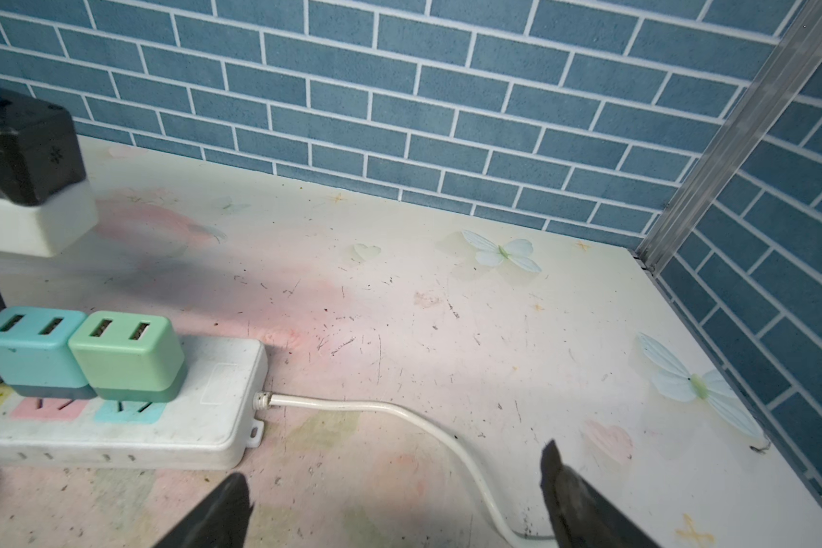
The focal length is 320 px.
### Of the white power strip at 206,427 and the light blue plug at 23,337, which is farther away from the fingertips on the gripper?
The light blue plug

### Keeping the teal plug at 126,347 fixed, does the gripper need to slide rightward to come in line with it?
Nope

